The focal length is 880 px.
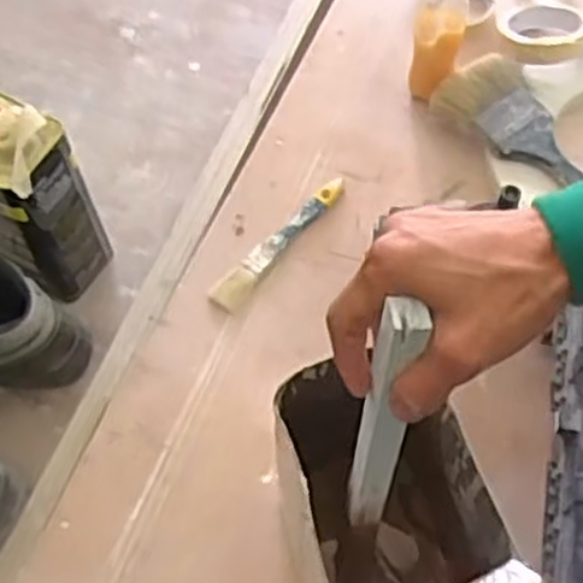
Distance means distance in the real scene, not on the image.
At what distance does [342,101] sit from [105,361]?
0.379 metres

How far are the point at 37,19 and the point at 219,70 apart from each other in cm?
27.2

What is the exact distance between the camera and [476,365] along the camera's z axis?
376 millimetres

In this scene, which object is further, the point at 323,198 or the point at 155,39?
the point at 155,39

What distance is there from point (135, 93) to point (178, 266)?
1.017ft

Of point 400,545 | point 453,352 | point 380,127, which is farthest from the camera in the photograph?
point 380,127

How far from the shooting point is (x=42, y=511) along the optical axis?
0.876 metres

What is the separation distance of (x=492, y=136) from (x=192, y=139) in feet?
1.346

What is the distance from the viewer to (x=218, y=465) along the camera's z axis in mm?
749

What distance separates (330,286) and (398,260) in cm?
44.5

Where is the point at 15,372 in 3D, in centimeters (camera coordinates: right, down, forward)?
(-29.4, 8.5, 96.3)

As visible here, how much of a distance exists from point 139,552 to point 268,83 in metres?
0.615

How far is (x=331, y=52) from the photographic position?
3.099ft

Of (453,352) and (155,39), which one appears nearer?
(453,352)

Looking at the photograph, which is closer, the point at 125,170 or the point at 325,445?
the point at 325,445

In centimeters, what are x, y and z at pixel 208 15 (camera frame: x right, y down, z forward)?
(-11.5, -38.6, 121.0)

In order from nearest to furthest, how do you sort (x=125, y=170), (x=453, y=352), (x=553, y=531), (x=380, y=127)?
(x=453, y=352) < (x=553, y=531) < (x=380, y=127) < (x=125, y=170)

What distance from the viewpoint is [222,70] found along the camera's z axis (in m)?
1.180

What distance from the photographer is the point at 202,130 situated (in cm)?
111.0

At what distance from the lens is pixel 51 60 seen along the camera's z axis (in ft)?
3.916

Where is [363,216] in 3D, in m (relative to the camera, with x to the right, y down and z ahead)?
(0.070, -0.074, 0.858)

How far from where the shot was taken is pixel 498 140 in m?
0.849

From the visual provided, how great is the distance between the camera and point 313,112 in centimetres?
90.8
